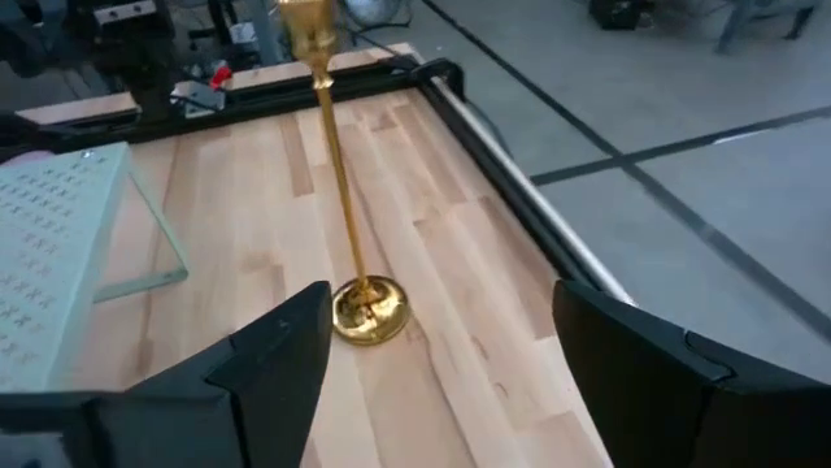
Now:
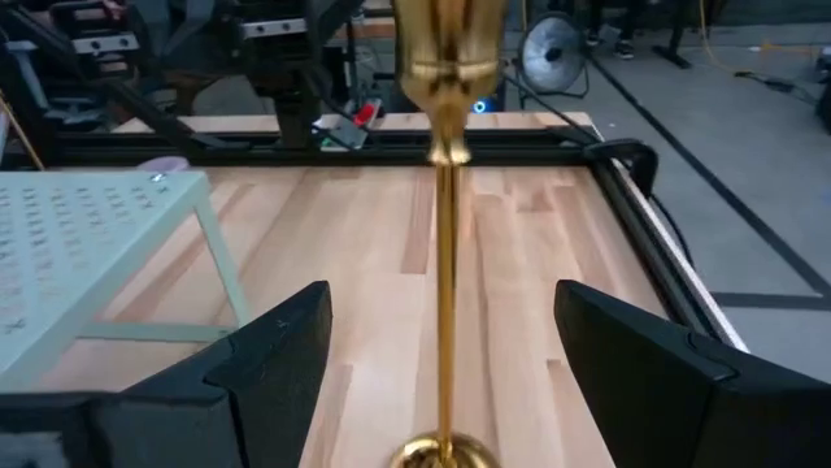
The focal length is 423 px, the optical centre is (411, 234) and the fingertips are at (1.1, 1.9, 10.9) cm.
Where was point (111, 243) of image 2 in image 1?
[82, 215]
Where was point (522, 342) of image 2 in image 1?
[394, 215]
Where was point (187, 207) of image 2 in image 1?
[125, 172]
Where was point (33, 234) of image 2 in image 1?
[12, 223]
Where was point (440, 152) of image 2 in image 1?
[321, 88]
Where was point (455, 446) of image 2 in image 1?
[370, 281]
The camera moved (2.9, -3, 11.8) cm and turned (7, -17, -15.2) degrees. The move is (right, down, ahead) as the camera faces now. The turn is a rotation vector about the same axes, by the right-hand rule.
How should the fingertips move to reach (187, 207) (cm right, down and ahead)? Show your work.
In image 1: (125, 172)
Lens distortion: small
With the camera's turn undone = (125, 172) rotated by (-7, 17, 15.2) degrees = (298, 181)
Parallax in x = 298 - 187 = 111 px
Pixels from centre = 298 - 411 = -113 px
Depth = (focal length · move right - pixels from centre · move ahead) / parallax = (423 · 2.9 - (-113) · 11.8) / 111 = (1226.7 - (-1333.4)) / 111 = 2560.1 / 111 = 23.1 cm
Right of the camera = (x - centre x) · depth / focal length = (187 - 411) · 23.1 / 423 = -12.2 cm
Down from the camera = (y - centre y) · depth / focal length = (207 - 234) · 23.1 / 423 = -1.5 cm
Offset = (right, down, depth) - fingertips = (-12.2, -1.5, 23.1) - (1.1, 1.9, 10.9) = (-13.3, -3.4, 12.2) cm
Between the fingers? no
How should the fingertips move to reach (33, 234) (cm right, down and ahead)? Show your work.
In image 1: (12, 223)
Lens distortion: small
With the camera's turn undone = (12, 223) rotated by (-7, 17, 15.2) degrees = (209, 202)
Parallax in x = 209 - 33 = 176 px
Pixels from centre = 209 - 411 = -202 px
Depth = (focal length · move right - pixels from centre · move ahead) / parallax = (423 · 2.9 - (-202) · 11.8) / 176 = (1226.7 - (-2383.6)) / 176 = 3610.3 / 176 = 20.5 cm
Right of the camera ≈ -18.6 cm
Down from the camera ≈ 0.0 cm
Offset = (right, down, depth) - fingertips = (-18.6, 0.0, 20.5) - (1.1, 1.9, 10.9) = (-19.7, -1.9, 9.6) cm
Between the fingers? no
